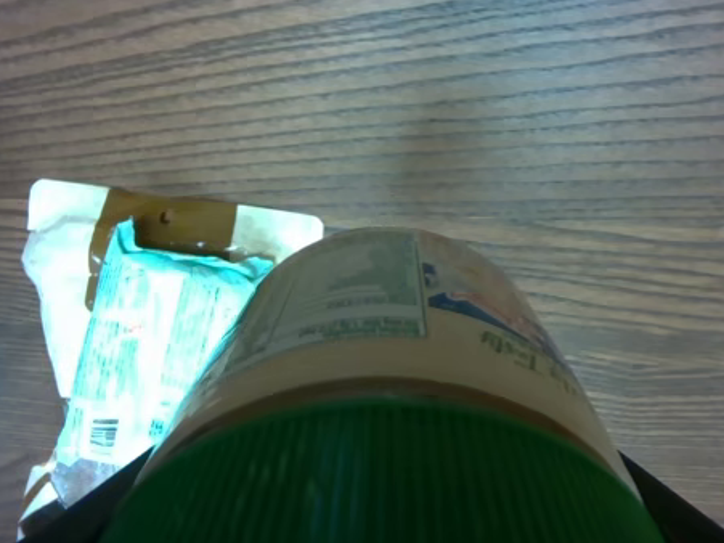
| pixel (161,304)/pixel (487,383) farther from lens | pixel (161,304) |
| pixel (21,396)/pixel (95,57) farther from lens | pixel (21,396) |
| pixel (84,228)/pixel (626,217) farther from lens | pixel (84,228) |
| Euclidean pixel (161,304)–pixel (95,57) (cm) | 12.5 |
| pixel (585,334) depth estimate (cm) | 25.8 |
